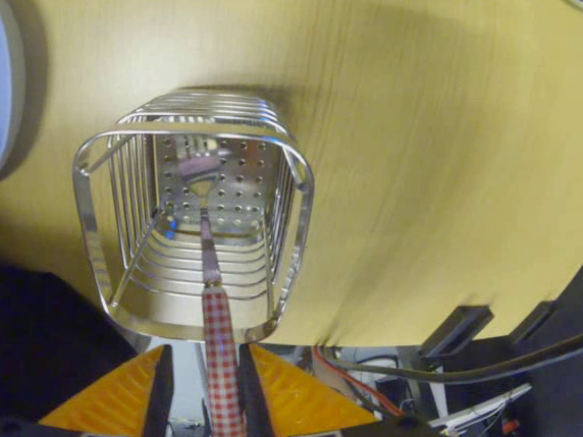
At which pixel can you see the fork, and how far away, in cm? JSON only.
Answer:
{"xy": [220, 348], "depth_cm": 11.8}

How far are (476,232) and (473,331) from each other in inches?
5.89

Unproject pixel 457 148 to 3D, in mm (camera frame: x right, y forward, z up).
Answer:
(119, 211, 55)

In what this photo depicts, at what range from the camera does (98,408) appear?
0.072m

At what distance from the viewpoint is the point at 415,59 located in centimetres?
17.4

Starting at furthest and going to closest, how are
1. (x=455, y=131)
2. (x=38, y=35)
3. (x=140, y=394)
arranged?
(x=455, y=131) → (x=38, y=35) → (x=140, y=394)

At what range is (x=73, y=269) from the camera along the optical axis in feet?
0.769

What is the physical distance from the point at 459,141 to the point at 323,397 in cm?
20.0

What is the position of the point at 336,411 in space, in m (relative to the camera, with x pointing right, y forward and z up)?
(0.018, 0.089, -0.069)

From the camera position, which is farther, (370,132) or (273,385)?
(370,132)

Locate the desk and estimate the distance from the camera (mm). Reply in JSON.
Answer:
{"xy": [422, 145], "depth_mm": 207}

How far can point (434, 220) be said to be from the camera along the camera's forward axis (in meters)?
0.242

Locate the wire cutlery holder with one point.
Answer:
(193, 221)

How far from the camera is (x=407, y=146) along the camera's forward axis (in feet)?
0.678

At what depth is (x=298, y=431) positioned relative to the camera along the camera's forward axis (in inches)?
3.06

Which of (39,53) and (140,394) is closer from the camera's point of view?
(140,394)

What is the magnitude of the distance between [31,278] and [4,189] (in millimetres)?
115

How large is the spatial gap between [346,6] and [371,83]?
0.055m

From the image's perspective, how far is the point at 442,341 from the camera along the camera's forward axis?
31.2 cm

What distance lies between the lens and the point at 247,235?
22.2 cm
